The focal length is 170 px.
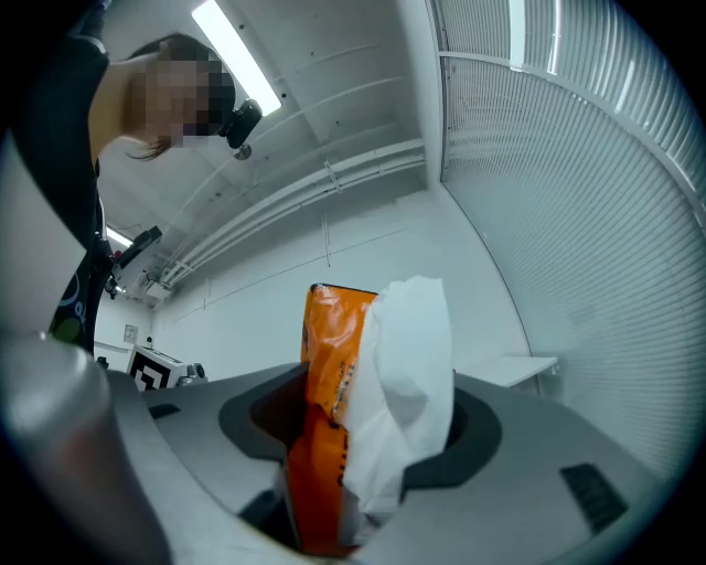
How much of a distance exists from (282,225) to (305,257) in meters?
0.98

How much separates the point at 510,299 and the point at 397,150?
198.7 cm

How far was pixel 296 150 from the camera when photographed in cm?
232.4

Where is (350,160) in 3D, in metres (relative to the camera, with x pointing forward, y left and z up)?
(1.672, 0.069, 1.419)

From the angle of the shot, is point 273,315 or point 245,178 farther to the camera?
point 245,178

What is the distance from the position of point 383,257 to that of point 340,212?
1079mm

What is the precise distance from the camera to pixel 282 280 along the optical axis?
7.258 ft

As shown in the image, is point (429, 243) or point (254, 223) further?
point (254, 223)

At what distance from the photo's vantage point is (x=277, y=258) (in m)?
2.42

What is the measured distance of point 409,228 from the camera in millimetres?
1918

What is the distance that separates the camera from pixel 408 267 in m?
1.74

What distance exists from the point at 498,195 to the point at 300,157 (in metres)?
2.43

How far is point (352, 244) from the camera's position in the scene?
208.5 centimetres

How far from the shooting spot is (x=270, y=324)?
6.568 feet

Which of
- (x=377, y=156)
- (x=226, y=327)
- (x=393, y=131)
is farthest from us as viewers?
(x=226, y=327)

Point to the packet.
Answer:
[365, 420]

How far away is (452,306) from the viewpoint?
1447mm

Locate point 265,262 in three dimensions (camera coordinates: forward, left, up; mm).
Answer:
(2493, 1472, 344)
